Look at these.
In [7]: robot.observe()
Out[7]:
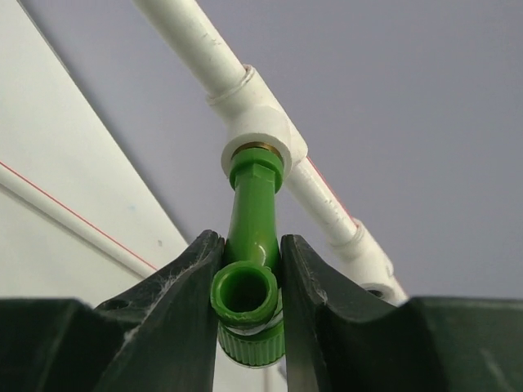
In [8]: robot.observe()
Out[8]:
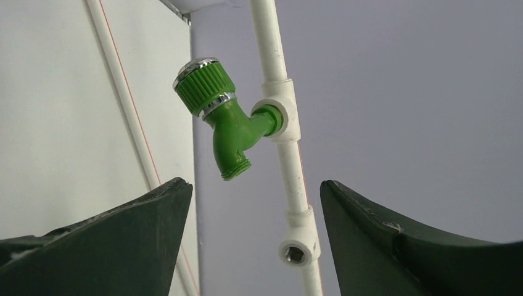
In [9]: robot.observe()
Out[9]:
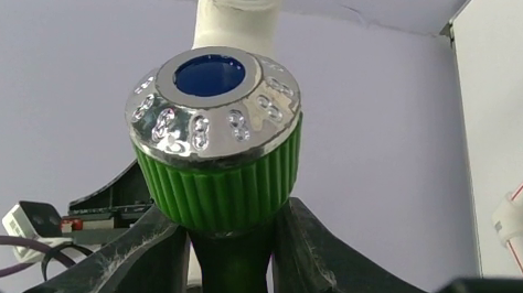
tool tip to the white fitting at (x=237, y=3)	3.2 inches
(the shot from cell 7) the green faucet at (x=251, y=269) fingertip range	1.5 inches
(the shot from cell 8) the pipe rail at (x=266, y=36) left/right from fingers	0.4 inches to the right
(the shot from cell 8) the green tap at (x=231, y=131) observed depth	6.8 inches
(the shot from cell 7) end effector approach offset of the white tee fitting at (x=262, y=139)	2.1 inches
